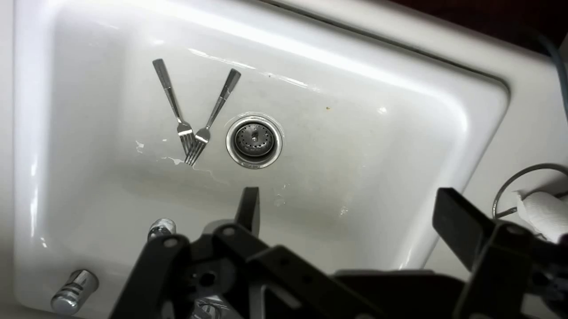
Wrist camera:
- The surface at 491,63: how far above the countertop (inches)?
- It's 0.0 inches up.
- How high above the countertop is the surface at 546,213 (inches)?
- Its height is 1.6 inches.
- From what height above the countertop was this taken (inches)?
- It's 17.6 inches up.
